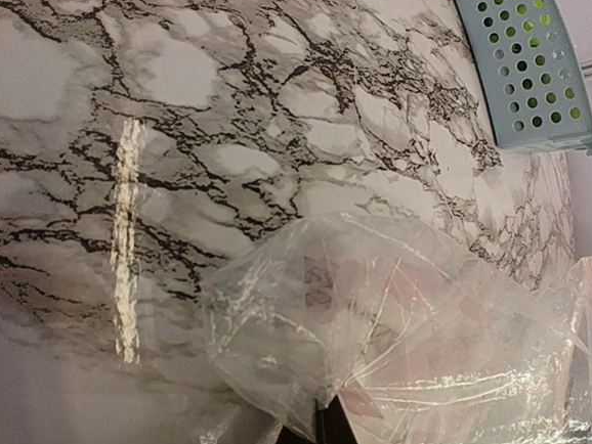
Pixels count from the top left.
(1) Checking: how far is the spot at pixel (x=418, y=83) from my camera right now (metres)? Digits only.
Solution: 0.166
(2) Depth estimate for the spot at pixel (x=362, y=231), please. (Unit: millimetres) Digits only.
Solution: 126
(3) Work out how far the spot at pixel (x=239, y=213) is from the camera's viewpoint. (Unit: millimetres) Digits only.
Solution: 94
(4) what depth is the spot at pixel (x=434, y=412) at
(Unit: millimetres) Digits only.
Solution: 140
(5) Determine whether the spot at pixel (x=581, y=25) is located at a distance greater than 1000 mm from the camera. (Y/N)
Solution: N
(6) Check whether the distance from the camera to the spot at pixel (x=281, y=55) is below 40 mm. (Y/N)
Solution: N
